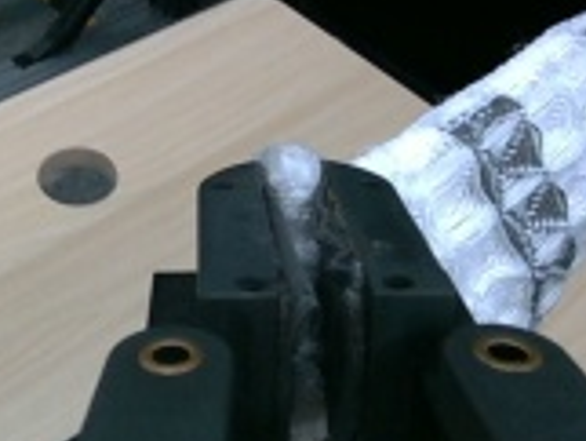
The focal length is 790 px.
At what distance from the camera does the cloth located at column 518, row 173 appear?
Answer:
15.2 centimeters
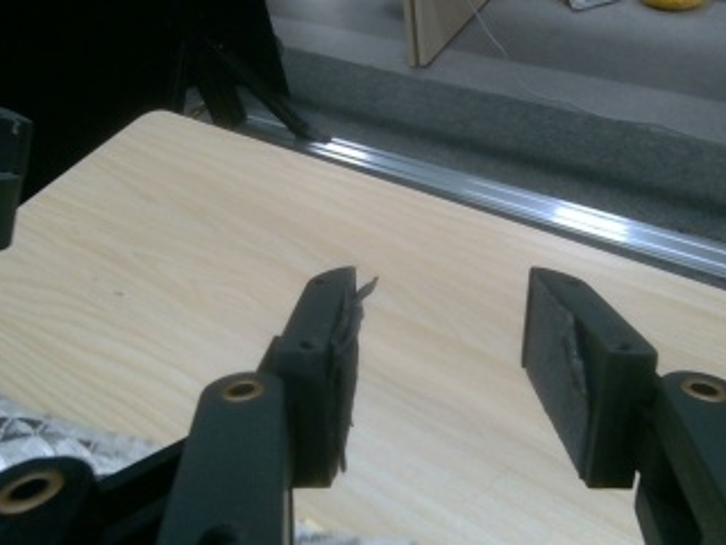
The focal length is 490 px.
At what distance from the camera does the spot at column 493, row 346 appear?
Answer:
33.2 centimeters
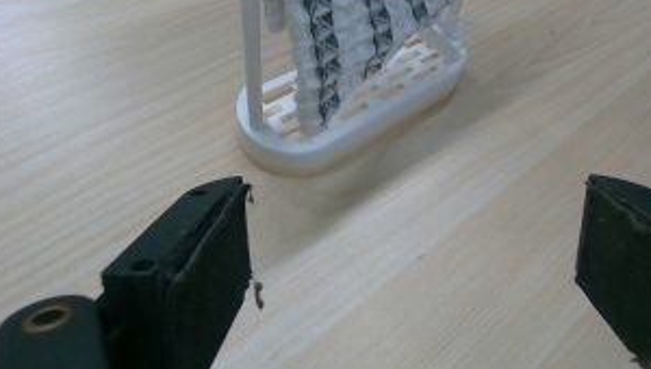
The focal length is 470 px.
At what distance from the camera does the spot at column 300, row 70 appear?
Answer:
19.5 centimeters
